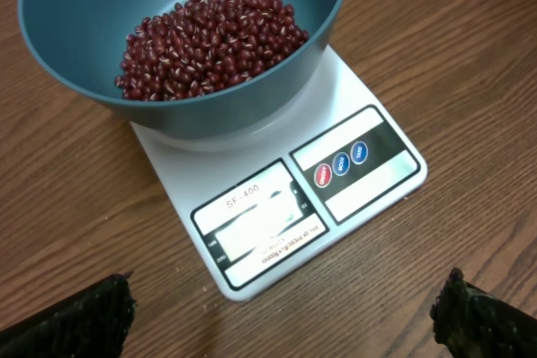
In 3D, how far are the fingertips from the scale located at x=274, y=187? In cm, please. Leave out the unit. 11
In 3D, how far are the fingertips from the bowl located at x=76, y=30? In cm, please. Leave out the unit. 20
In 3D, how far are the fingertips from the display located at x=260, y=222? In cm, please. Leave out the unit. 10
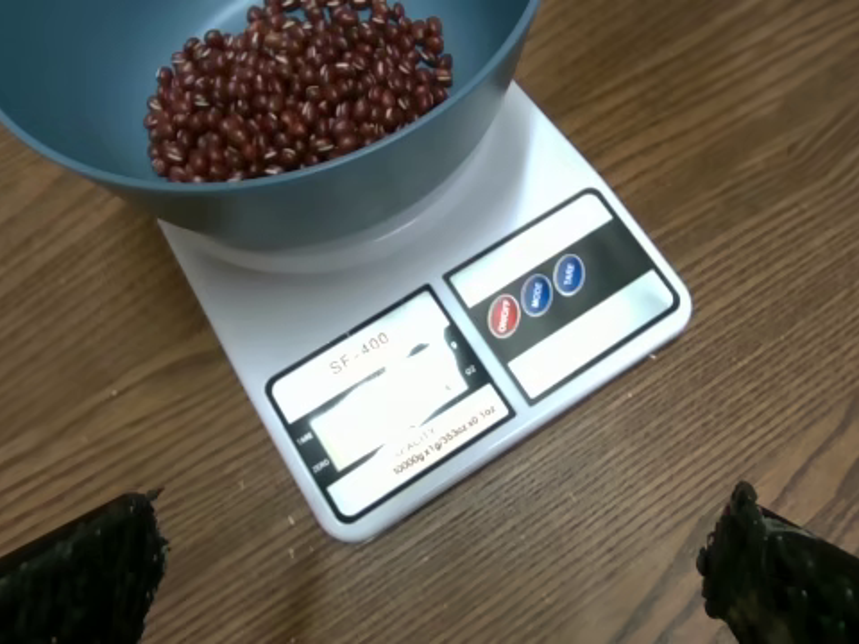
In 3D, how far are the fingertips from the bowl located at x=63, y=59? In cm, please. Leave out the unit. 20
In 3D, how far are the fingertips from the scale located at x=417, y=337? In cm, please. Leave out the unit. 11
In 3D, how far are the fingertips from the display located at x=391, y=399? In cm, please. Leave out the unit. 11
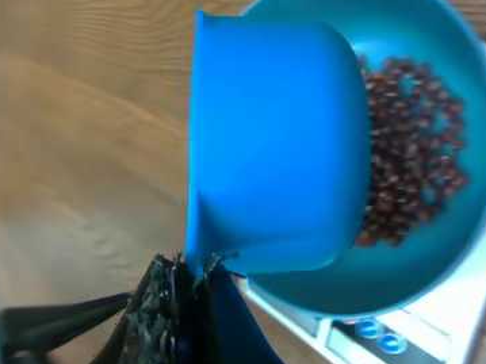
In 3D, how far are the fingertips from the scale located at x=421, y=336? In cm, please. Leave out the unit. 21
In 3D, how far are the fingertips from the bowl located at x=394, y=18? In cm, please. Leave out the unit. 19
